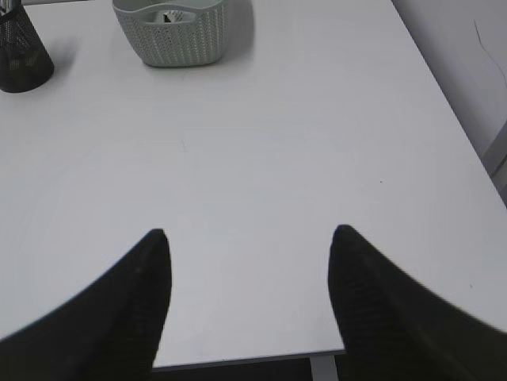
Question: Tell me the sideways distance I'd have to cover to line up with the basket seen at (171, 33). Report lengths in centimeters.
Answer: Something like 9.1 cm to the left.

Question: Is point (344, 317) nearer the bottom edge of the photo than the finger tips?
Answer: Yes.

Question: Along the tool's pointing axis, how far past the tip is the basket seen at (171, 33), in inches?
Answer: 16.3 in in the pointing direction.

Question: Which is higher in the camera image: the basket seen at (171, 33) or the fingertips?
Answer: In the camera image, the basket seen at (171, 33) appears higher than the fingertips.

